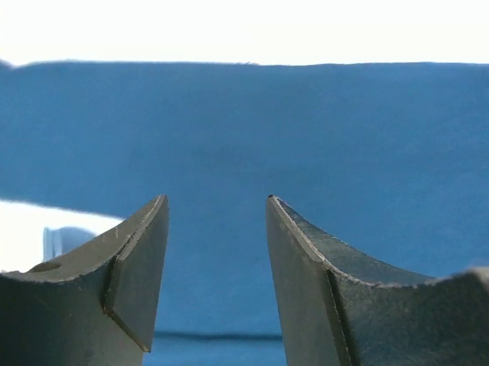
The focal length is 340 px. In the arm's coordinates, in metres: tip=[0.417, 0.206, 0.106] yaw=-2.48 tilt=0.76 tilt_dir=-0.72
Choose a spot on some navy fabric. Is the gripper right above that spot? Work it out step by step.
Navy fabric: at (374, 149)
Where the gripper would land: (239, 172)
Gap right in the picture ≈ 0.088 m
Gap up in the picture ≈ 0.017 m
Picture right, in the arm's axes = (cos(yaw), sin(yaw)) = (cos(-2.48), sin(-2.48)) = (-0.789, -0.614)
Picture up, in the arm's axes = (-sin(yaw), cos(yaw)) = (0.614, -0.789)
Move = gap right * picture right + gap up * picture up = 0.088 * (-0.789, -0.614) + 0.017 * (0.614, -0.789) = (-0.059, -0.067) m
Goal = tip + move = (0.417, 0.206) + (-0.059, -0.067) = (0.358, 0.139) m
Distance to move = sqrt((-0.059)^2 + (-0.067)^2) = 0.089 m
Lined up (within 0.02 m)? 0.089 >= 0.02, so no
